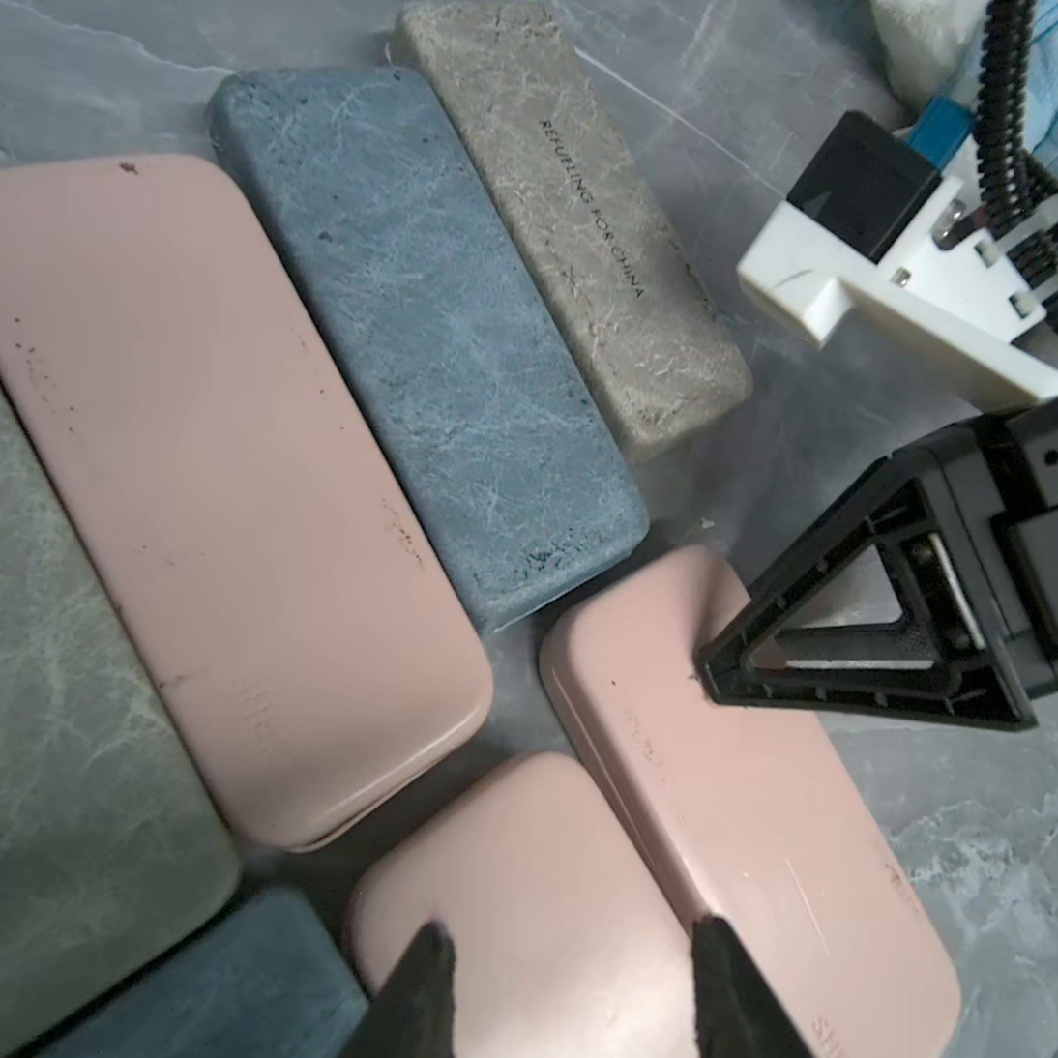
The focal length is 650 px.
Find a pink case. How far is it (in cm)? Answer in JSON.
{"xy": [244, 520], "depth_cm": 15.1}
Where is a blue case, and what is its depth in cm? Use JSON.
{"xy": [340, 150], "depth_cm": 18.7}
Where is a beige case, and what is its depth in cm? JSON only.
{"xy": [573, 952], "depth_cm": 15.5}
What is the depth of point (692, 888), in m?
0.18
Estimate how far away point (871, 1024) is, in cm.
18.8
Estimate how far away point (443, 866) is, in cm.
14.8
